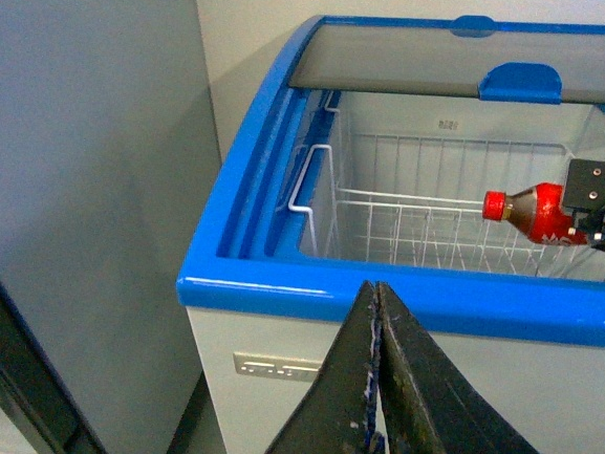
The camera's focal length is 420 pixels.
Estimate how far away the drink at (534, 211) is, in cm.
36.8
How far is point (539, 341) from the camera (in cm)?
25.3
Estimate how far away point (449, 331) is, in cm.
25.4
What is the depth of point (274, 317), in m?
0.272
